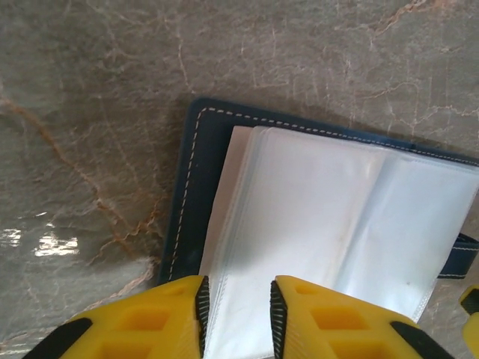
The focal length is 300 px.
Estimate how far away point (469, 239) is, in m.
0.16
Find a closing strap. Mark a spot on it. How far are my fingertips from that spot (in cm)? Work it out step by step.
Where the fingertips would meet: at (239, 289), depth: about 9.4 cm
Closing strap: at (465, 250), depth: about 15.5 cm
Ahead = object depth - fingertip depth = 15.5 - 9.4 = 6.1 cm
Right of the fingertips: about 12.1 cm
Down from the fingertips: about 0.3 cm
Straight-line distance = sqrt(ahead^2 + right^2 + down^2) = sqrt(6.1^2 + 12.1^2 + 0.3^2) = 13.6 cm
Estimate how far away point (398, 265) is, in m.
0.14
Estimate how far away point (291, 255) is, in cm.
11.2
